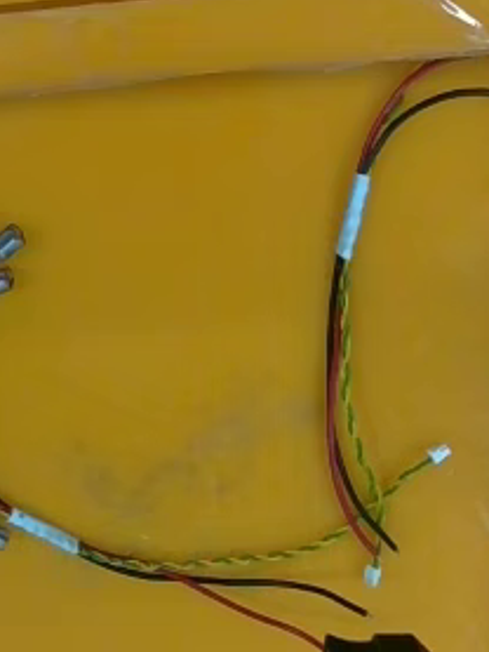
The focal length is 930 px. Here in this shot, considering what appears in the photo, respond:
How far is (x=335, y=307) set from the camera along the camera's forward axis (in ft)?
0.879

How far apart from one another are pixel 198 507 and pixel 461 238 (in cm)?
11.2

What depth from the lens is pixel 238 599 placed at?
310mm

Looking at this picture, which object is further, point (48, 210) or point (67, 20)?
point (48, 210)

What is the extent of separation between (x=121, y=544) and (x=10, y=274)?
0.096 m

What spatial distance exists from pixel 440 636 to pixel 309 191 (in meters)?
0.159

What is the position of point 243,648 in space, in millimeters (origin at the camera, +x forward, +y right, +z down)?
(318, -1, 104)

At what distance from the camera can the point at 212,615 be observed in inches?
12.27

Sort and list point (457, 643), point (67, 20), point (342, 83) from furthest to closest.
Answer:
point (457, 643) → point (342, 83) → point (67, 20)

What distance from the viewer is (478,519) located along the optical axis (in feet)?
0.998

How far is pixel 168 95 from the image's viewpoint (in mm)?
237

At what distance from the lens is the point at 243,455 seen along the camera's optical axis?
0.287m

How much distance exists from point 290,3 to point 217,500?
0.167m

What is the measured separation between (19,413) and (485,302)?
0.450 ft

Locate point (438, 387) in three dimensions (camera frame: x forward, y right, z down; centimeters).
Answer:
(28.3, 5.5, 1.7)

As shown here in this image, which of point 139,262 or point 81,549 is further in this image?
point 81,549

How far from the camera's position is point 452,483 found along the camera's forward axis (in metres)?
0.298

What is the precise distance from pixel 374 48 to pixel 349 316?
0.106 m

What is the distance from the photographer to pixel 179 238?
255 mm

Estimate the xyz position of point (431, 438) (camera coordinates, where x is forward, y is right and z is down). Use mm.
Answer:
(290, 54, 32)

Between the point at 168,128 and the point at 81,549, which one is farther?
the point at 81,549

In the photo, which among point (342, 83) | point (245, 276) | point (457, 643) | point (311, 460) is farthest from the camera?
point (457, 643)

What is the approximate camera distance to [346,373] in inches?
10.93
